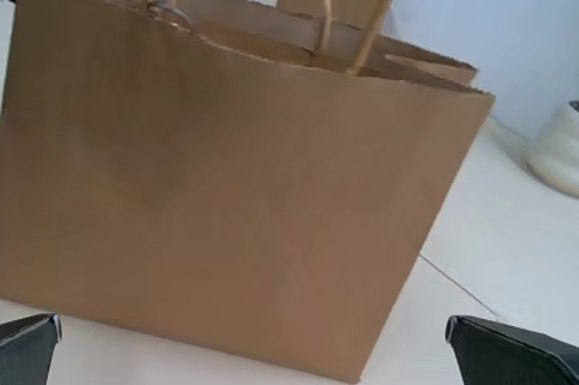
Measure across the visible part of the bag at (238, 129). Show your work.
Actual size: about 19.0 cm
Opposite edges: (6, 73), (452, 181)
Size in pixels = sqrt((452 - 6)^2 + (181 - 73)^2) = 459 px
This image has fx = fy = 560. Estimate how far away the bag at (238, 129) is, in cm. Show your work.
Distance = focal length * actual size / size in pixels = 560 * 19.0 / 459 = 23.2 cm
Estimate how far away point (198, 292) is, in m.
0.266
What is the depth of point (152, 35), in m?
0.212
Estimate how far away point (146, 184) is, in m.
0.242
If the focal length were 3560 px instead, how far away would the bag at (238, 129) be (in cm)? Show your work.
Distance = focal length * actual size / size in pixels = 3560 * 19.0 / 459 = 147.4 cm
